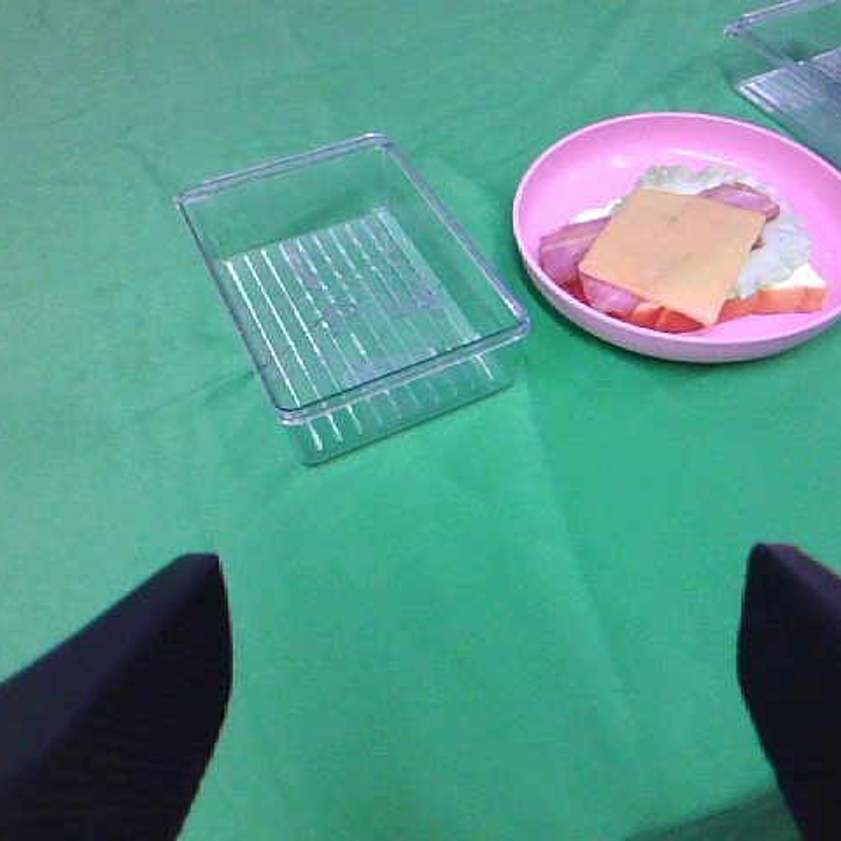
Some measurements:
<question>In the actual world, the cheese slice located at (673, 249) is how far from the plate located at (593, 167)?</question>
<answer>0.110m.</answer>
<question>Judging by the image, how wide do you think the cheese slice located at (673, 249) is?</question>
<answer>0.080m.</answer>
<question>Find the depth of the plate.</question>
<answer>0.573m.</answer>
